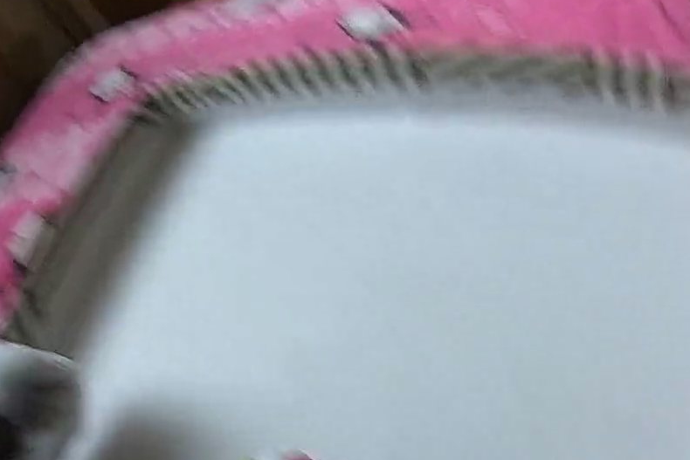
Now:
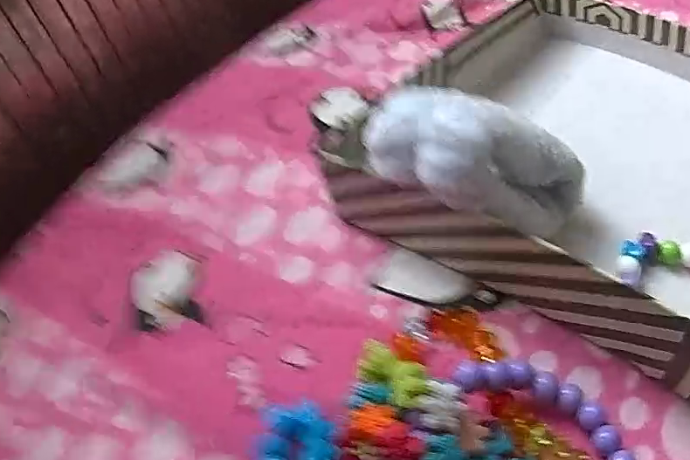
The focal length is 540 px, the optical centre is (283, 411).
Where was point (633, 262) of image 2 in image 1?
out of view
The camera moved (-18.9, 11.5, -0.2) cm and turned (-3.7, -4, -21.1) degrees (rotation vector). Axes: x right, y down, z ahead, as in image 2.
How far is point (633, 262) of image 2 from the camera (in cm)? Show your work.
Same point in image 1: out of view, so can't triangulate
Estimated depth ~ 15.6 cm
